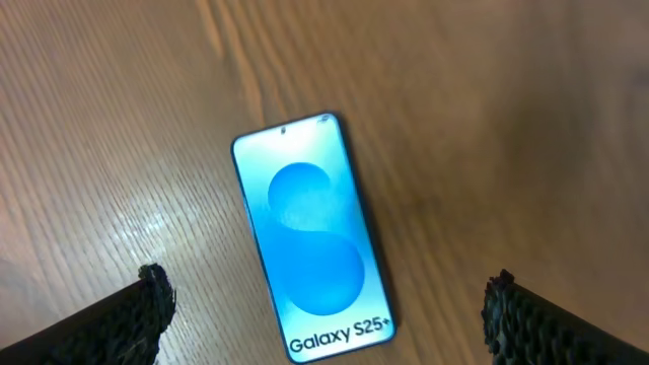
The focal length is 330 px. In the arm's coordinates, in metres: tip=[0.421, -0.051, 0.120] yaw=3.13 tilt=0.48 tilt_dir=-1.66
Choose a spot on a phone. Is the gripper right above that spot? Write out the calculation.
Phone: pixel (311, 234)
Going straight down, the gripper lands at: (317, 237)
Offset right in the picture: about -0.003 m
Offset up in the picture: about 0.002 m
Picture right, in the arm's axes = (cos(yaw), sin(yaw)) = (cos(3.13), sin(3.13)) = (-1.000, 0.012)
Picture up, in the arm's axes = (-sin(yaw), cos(yaw)) = (-0.012, -1.000)
Move = offset right * picture right + offset up * picture up = -0.003 * (-1.000, 0.012) + 0.002 * (-0.012, -1.000) = (0.003, -0.002) m
Goal = tip + move = (0.421, -0.051) + (0.003, -0.002) = (0.424, -0.053) m
Length of the move = sqrt(0.003^2 + (-0.002)^2) = 0.004 m
Lined up (within 0.02 m)? 0.004 < 0.02, so yes
